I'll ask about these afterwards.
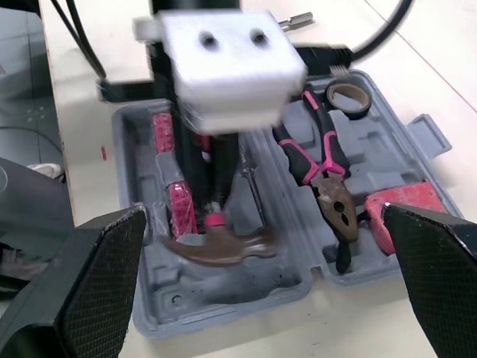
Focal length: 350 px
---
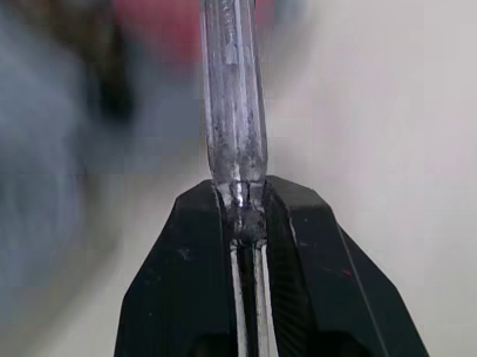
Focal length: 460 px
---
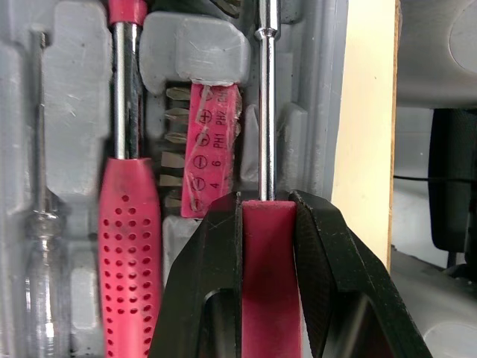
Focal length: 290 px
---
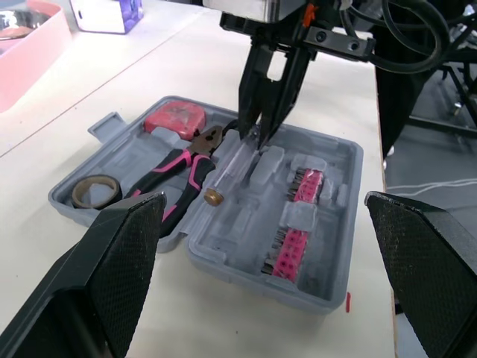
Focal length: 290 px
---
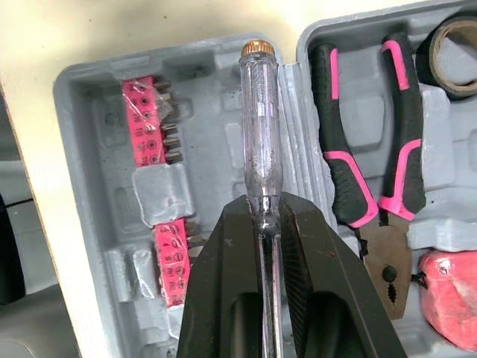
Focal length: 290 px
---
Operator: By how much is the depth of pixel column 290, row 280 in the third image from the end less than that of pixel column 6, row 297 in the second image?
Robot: 42 millimeters
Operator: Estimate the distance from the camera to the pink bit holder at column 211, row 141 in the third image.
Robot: 103 millimeters
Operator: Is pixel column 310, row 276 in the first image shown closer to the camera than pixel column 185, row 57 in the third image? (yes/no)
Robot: No
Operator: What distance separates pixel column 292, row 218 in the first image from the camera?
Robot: 259 millimeters
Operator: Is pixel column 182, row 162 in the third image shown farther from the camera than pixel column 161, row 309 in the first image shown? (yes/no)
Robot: No
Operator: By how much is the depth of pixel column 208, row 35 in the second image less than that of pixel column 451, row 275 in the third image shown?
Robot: 155 millimeters
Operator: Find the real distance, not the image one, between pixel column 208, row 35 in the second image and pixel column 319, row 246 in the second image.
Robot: 57 millimeters
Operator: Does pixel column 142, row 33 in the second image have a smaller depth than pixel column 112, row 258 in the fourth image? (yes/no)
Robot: No
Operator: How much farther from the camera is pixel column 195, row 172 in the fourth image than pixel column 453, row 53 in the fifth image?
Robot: 118 millimeters
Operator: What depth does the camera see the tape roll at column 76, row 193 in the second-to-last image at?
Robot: 253 millimeters
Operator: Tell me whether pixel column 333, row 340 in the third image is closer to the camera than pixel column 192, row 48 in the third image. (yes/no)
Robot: Yes
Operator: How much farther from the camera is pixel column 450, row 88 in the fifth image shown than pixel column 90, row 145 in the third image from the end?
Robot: 56 millimeters
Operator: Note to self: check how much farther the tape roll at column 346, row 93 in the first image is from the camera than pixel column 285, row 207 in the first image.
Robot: 80 millimeters
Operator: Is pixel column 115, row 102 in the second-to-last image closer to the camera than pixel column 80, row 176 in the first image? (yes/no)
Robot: No
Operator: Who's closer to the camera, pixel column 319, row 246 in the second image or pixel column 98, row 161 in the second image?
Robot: Pixel column 319, row 246 in the second image
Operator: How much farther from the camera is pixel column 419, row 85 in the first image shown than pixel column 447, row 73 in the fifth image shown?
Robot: 208 millimeters
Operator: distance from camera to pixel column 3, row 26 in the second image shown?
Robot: 155 millimeters
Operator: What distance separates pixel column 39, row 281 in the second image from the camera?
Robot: 131 millimeters
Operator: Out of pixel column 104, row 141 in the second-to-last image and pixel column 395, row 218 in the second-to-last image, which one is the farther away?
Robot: Pixel column 104, row 141 in the second-to-last image
